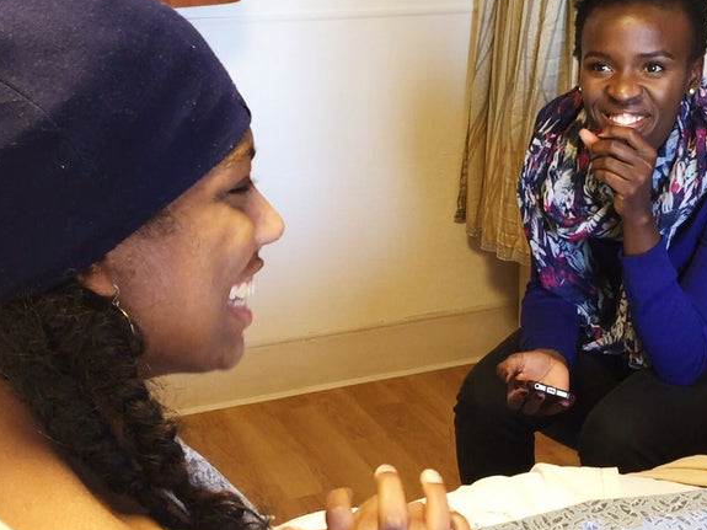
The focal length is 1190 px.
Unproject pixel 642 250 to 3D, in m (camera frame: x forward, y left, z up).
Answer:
(1.71, -0.42, 0.02)

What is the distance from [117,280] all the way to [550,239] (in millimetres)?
1176

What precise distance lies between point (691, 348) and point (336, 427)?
3.64 feet

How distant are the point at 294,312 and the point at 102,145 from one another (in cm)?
201

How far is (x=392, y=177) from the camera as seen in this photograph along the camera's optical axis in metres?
2.71

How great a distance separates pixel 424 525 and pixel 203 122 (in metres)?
0.34

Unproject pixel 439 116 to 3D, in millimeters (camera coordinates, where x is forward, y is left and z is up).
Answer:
(2701, -195, 337)

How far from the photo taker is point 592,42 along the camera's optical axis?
1.75 metres

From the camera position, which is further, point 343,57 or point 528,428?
point 343,57

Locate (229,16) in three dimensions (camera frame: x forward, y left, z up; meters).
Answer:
(2.43, 0.25, 0.50)

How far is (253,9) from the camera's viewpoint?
245 cm

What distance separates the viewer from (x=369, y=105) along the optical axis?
2623 mm

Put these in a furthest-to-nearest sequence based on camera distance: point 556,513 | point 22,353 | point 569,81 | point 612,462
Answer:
point 569,81 > point 612,462 > point 556,513 > point 22,353

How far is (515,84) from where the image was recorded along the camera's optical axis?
2516 mm

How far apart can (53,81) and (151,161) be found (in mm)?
90

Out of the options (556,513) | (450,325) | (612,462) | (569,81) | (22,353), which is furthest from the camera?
(450,325)

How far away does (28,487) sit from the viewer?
77 cm

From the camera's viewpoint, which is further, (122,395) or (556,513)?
(556,513)

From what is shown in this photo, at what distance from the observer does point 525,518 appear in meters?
1.37

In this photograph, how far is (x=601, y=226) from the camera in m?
1.83

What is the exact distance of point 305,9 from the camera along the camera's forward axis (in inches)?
98.3

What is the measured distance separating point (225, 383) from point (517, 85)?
939 millimetres

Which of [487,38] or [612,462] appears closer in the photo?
[612,462]
